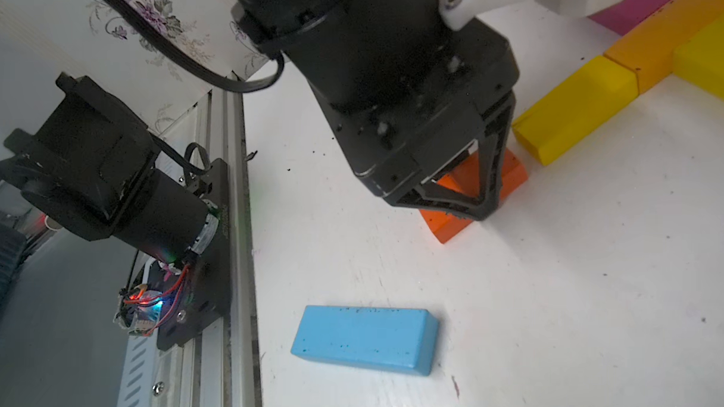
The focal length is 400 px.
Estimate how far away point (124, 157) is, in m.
0.295
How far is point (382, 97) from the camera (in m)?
0.148
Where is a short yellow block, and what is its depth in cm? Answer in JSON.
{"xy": [576, 106], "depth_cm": 21.7}
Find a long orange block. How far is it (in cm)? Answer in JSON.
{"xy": [708, 9], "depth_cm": 20.3}
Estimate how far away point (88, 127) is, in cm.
27.2
